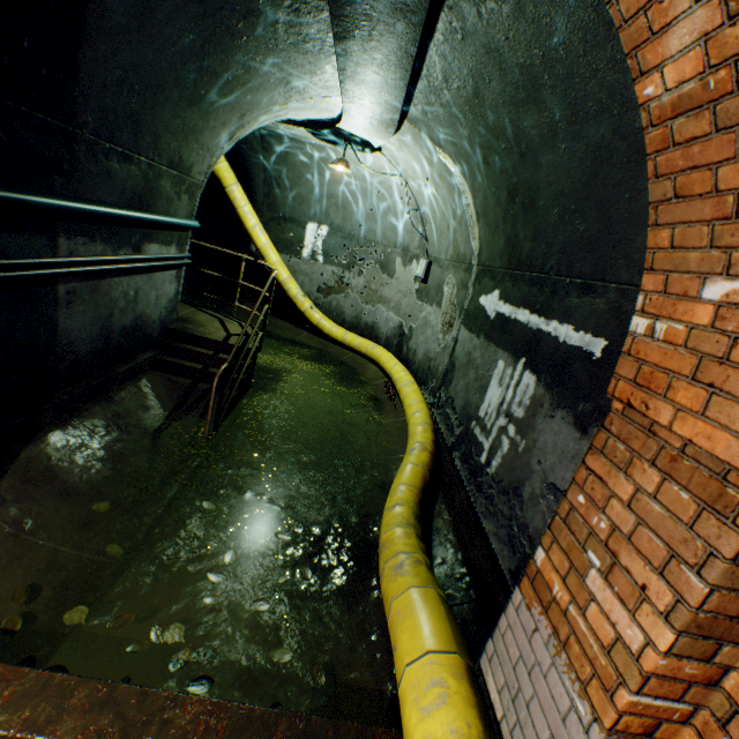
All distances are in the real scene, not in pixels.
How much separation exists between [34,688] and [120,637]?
1.06 metres

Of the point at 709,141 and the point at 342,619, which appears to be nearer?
the point at 709,141

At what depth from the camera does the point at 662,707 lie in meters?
1.23

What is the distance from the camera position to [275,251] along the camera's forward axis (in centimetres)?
944

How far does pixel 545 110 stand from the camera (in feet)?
9.40

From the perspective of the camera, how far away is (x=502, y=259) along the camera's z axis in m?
4.71

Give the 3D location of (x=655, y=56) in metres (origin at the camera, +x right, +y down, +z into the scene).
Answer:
(0.89, -0.97, 1.15)

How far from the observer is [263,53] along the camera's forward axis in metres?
3.90

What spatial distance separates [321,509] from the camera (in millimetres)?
4391

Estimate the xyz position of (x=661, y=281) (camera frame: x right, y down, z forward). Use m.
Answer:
(1.08, -0.33, 1.37)

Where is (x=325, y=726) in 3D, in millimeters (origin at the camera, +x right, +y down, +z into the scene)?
(-220, 1771, 1831)

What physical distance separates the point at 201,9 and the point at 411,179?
479 cm

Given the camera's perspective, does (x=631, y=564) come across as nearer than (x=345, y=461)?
Yes

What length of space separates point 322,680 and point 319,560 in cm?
126

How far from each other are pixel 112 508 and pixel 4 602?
38.8 inches

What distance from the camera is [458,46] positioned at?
10.3 ft

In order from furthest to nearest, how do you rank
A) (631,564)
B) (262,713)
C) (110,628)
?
(110,628) → (262,713) → (631,564)

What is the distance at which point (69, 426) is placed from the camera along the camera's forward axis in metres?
3.82

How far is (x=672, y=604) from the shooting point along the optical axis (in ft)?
3.76

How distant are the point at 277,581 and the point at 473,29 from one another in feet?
15.3

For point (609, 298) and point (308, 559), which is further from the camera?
point (308, 559)

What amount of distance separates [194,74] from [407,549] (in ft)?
16.2

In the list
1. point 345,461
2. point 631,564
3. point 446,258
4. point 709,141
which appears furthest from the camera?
point 446,258
